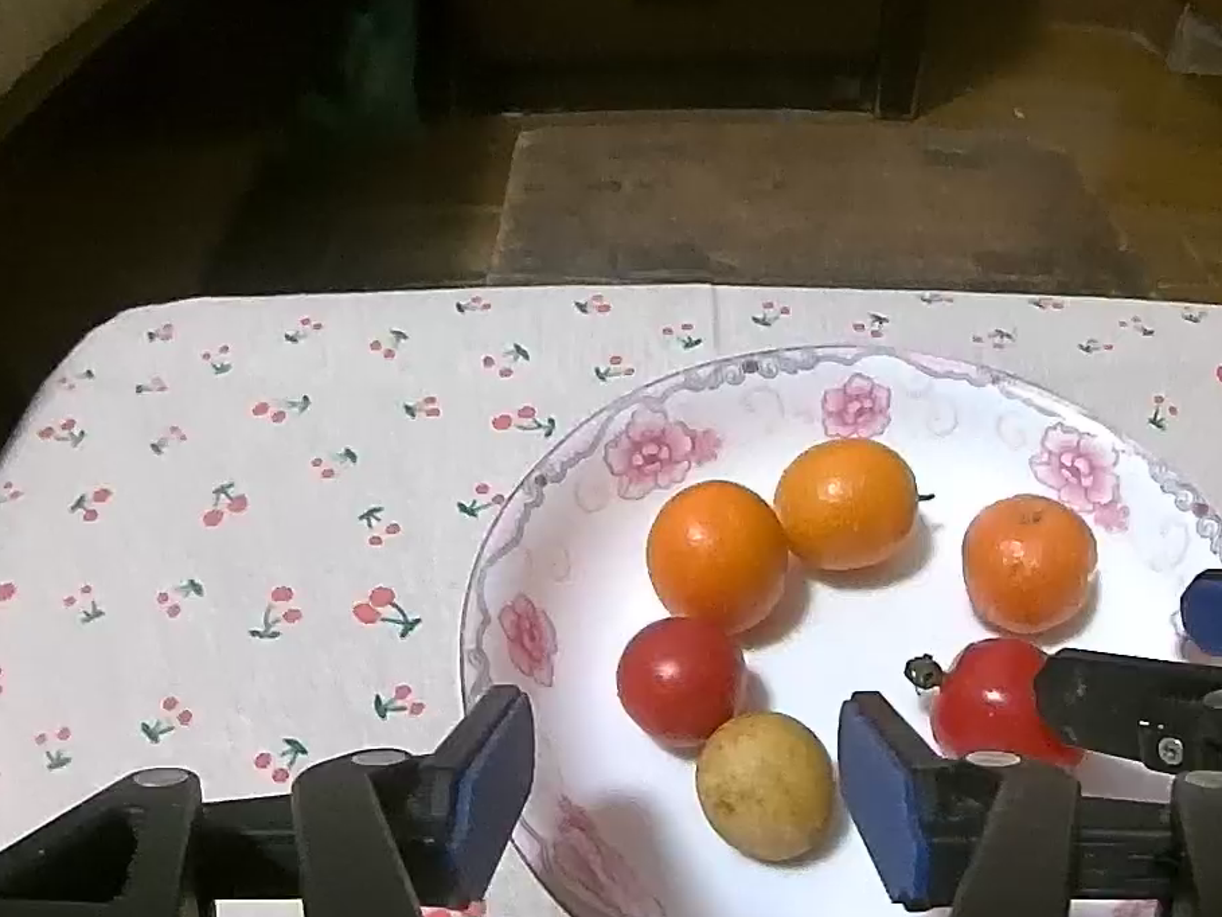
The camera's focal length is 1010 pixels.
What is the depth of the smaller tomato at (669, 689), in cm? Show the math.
Physical size ≈ 2.6 cm
Edge pixels: (636, 723), (726, 633)
Apparent size = √((726 - 636)² + (723 - 633)²) = 127 px
Depth = focal length · physical size / apparent size = 1010 · 2.6 / 127 = 20.7 cm
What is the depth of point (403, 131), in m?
0.950
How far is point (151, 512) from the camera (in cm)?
26.6
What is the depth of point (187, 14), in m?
0.482
